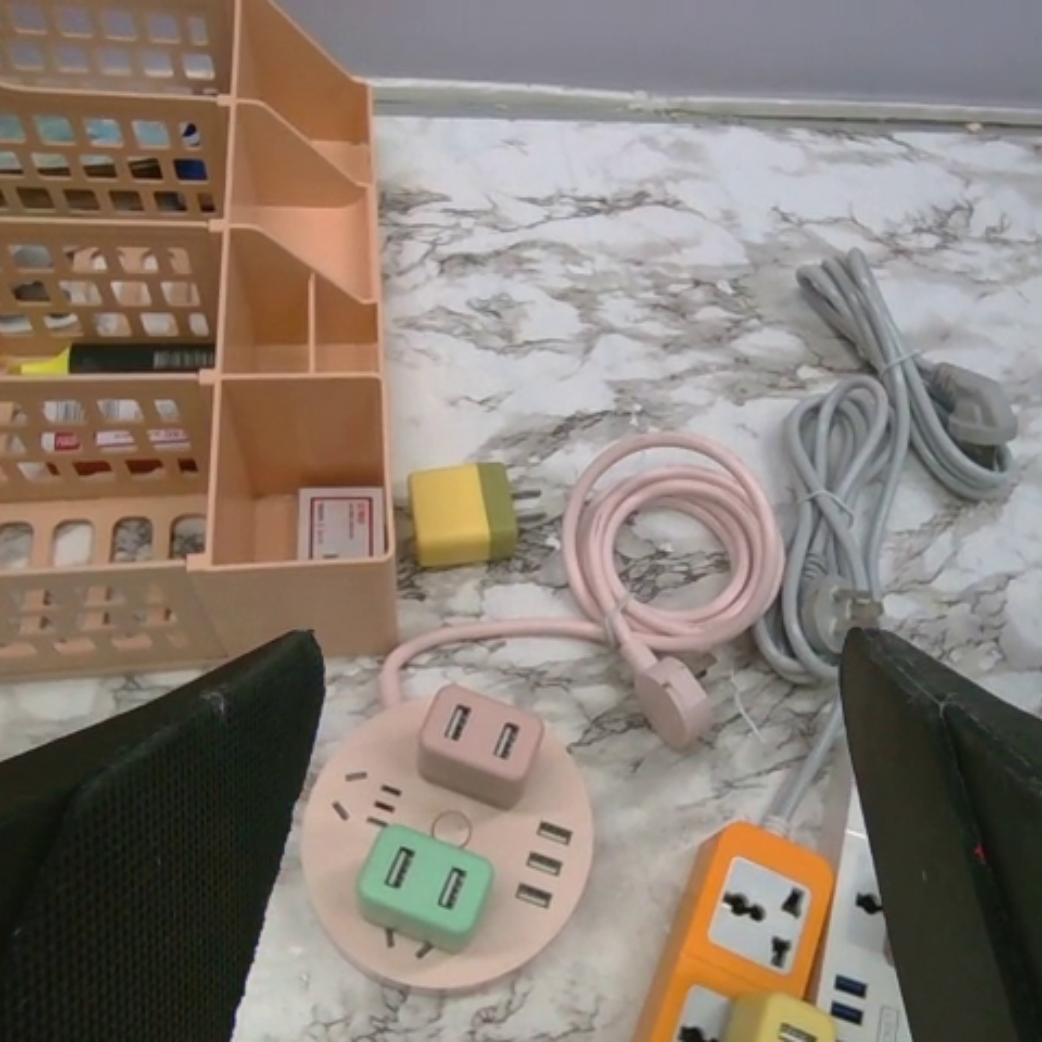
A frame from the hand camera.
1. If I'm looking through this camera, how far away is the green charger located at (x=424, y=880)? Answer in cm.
About 29.8 cm.
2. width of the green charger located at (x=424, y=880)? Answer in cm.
About 4.0 cm.
